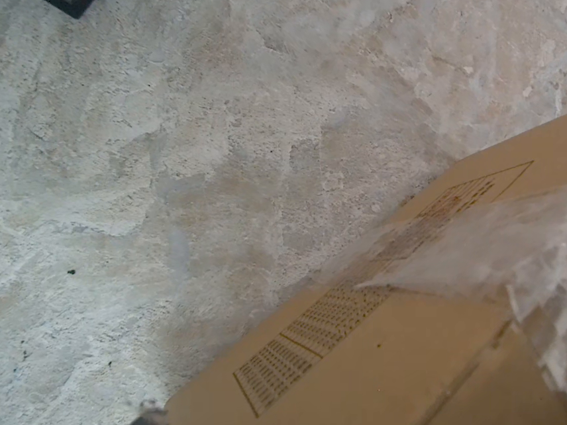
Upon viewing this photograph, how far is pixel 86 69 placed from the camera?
248 mm

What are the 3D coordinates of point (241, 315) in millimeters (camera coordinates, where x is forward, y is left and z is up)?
(250, 19, -50)

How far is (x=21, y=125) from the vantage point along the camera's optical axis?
0.790ft

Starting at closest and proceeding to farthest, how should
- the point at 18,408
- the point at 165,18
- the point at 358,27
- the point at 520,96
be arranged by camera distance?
the point at 18,408 → the point at 165,18 → the point at 358,27 → the point at 520,96

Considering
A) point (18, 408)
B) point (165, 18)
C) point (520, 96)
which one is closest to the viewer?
point (18, 408)

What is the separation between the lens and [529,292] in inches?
3.21

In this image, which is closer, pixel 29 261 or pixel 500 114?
pixel 29 261

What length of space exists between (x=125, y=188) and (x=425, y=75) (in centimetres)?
19.3

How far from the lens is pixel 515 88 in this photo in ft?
0.988

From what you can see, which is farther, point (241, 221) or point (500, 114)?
point (500, 114)

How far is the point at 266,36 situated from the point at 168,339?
0.164 m

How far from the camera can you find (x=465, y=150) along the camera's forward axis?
0.287 m

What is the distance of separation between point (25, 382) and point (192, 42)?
17.1 cm

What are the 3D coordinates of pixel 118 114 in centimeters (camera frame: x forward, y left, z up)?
(24.9, 8.0, 4.8)

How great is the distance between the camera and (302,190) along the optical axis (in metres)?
0.263

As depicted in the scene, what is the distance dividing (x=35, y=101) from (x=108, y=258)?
0.258ft

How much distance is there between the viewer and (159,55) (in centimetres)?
25.6

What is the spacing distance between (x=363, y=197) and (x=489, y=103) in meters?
0.121

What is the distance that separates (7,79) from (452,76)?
0.824 ft

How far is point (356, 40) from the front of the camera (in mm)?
279

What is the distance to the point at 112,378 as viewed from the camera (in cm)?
23.7

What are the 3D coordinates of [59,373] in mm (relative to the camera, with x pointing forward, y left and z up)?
(234, 96, -66)

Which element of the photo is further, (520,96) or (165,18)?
(520,96)
